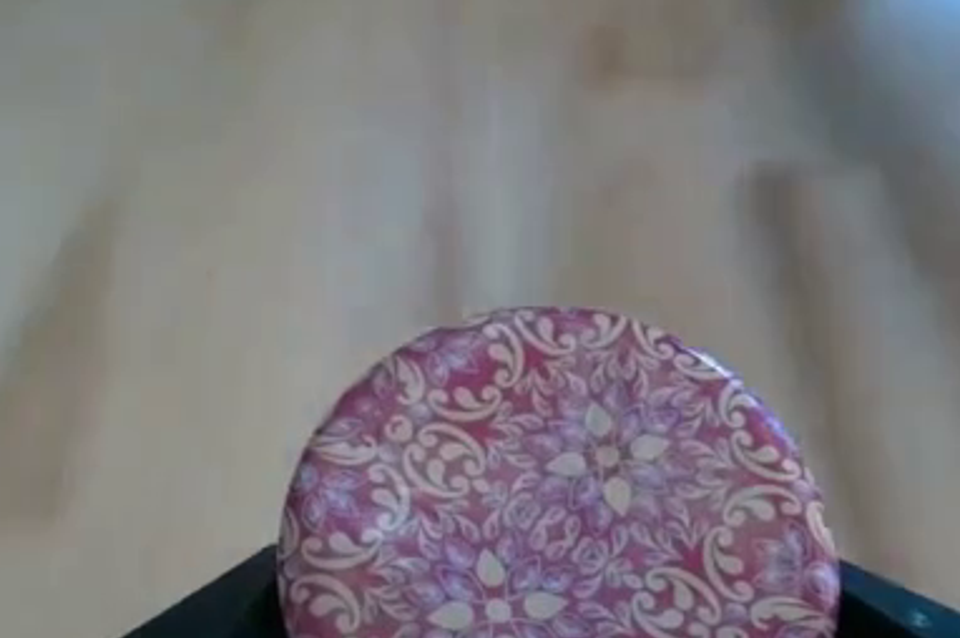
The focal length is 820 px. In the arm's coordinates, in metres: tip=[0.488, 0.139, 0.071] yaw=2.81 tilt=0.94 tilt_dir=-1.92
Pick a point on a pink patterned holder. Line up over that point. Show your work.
Pink patterned holder: at (559, 576)
Where the gripper would land: (560, 580)
Error right in the image ≈ -0.003 m
Error up in the image ≈ -0.010 m
Image right, in the arm's axes = (cos(yaw), sin(yaw)) = (cos(2.81), sin(2.81)) = (-0.946, 0.326)
Image up, in the arm's axes = (-sin(yaw), cos(yaw)) = (-0.326, -0.946)
Move = error right × image right + error up × image up = -0.003 × (-0.946, 0.326) + (-0.010) × (-0.326, -0.946) = (0.006, 0.008) m
Target = tip + move = (0.488, 0.139) + (0.006, 0.008) = (0.494, 0.147) m
Length of the move = √(0.006² + 0.008²) = 0.010 m
Lined up already (within 0.02 m)? 0.010 < 0.02, so yes
